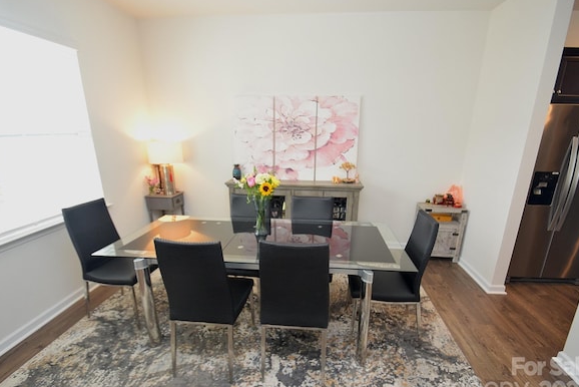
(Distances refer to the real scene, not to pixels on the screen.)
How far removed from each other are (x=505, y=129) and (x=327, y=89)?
1.88 meters

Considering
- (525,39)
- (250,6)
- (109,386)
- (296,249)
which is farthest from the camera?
(250,6)

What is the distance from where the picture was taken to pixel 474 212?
2.90 m

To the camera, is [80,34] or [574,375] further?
[80,34]

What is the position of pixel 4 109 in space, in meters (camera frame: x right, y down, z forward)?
(-2.08, -0.61, 1.99)

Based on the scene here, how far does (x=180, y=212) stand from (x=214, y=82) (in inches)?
70.0

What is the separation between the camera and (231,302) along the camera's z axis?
156 cm

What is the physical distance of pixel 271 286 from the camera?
1479 millimetres

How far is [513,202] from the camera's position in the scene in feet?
7.71

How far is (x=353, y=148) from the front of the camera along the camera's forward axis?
10.8 feet

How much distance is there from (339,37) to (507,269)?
3037 mm

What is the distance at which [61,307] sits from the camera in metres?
2.28

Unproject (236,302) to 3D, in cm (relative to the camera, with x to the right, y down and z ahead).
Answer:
(-34, 71, 169)

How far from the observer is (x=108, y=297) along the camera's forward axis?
2.48m

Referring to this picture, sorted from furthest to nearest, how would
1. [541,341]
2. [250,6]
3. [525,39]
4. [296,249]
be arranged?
[250,6] > [525,39] > [541,341] > [296,249]

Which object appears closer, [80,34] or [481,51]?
[80,34]

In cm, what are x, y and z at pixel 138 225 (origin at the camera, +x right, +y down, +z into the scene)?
(-188, 40, 331)

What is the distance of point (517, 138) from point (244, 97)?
9.40ft

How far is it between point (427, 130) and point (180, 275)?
122 inches

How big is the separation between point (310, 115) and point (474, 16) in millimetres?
2032

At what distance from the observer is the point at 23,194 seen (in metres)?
2.11

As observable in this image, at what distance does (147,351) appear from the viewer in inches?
73.2

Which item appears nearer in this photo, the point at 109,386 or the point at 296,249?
the point at 296,249
